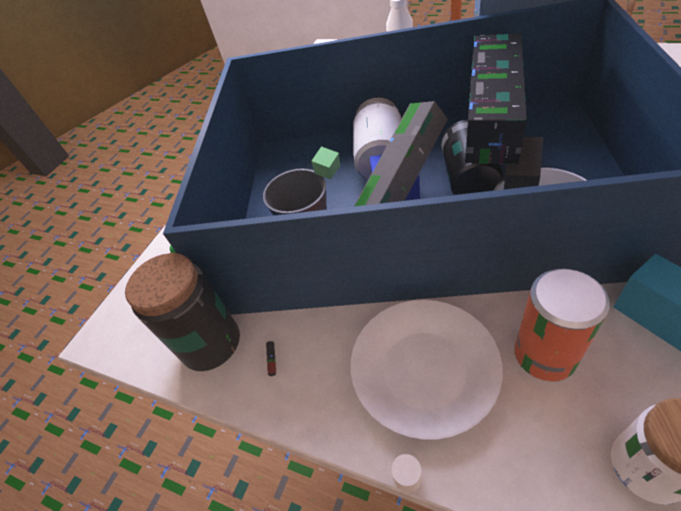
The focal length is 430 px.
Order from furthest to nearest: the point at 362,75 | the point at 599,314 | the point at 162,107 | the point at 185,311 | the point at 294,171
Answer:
the point at 162,107 → the point at 362,75 → the point at 294,171 → the point at 185,311 → the point at 599,314

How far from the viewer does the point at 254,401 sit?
51.5 centimetres

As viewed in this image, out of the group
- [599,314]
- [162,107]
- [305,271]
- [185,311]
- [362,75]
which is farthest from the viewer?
[162,107]

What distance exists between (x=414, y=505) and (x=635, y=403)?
2.525 ft

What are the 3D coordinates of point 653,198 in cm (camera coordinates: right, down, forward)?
(30.7, -5.6, 42.7)

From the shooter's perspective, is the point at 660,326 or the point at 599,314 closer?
the point at 599,314

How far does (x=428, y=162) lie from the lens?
0.732m

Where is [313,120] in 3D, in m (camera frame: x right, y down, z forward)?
(-0.050, -0.252, 0.811)

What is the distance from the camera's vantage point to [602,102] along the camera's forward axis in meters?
0.685

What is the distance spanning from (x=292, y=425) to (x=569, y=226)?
37.1cm

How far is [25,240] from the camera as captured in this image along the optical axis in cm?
196.4

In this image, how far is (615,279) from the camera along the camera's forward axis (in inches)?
20.88

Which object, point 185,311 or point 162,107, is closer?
point 185,311

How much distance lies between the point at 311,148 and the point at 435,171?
23.8 centimetres

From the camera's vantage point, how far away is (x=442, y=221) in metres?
0.456

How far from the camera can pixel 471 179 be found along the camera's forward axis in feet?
2.035

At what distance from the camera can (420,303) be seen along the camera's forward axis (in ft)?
1.767

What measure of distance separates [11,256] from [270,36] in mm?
1472

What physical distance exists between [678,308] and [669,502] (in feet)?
0.598

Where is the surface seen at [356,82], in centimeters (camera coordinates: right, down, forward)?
(2.7, -29.9, 75.2)

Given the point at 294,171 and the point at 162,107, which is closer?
the point at 294,171

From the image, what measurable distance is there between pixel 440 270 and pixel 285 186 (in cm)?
27.3

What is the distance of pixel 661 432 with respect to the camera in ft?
1.116
